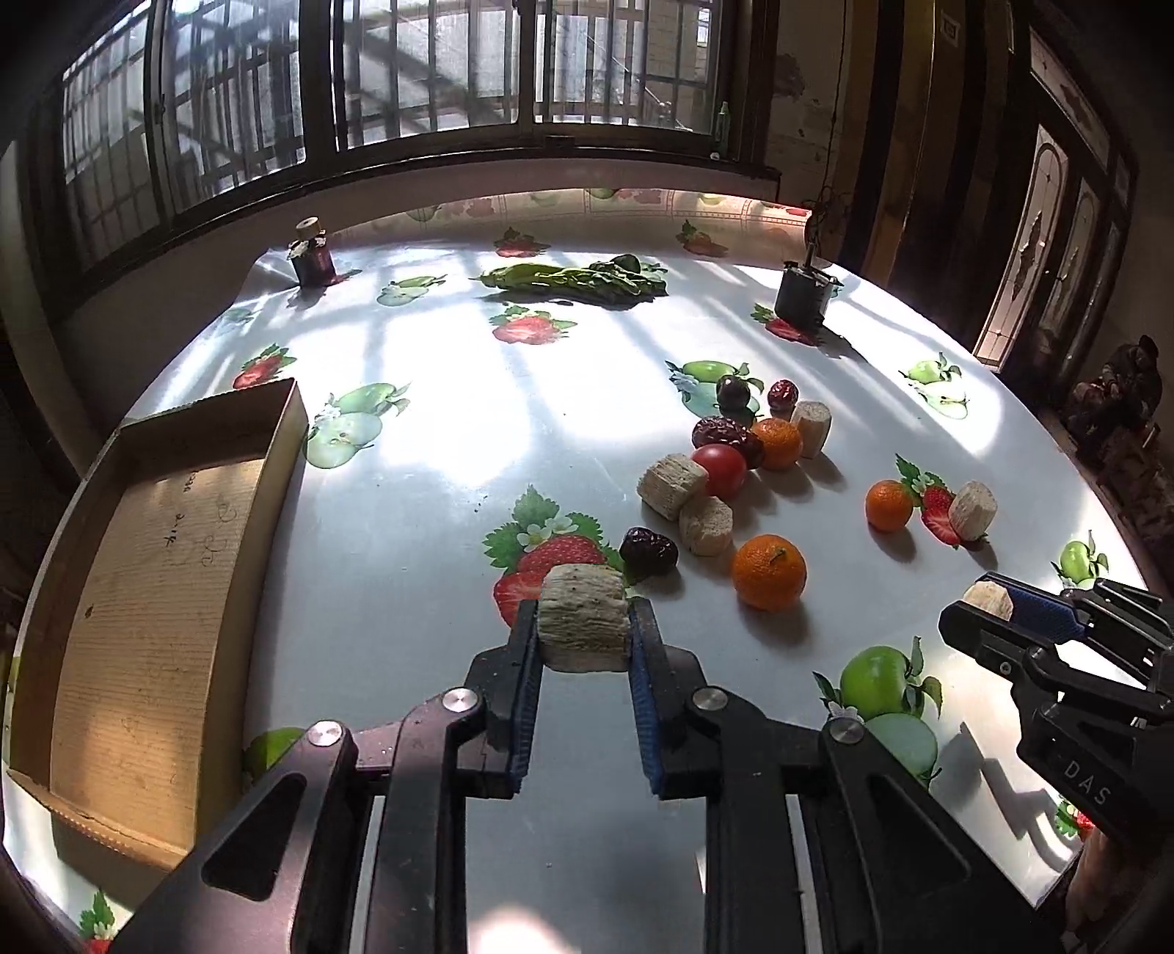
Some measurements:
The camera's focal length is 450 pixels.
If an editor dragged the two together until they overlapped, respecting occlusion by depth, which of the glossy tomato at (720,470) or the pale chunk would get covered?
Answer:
the glossy tomato
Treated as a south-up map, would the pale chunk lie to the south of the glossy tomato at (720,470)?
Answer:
no
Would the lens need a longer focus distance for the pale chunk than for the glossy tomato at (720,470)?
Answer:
no
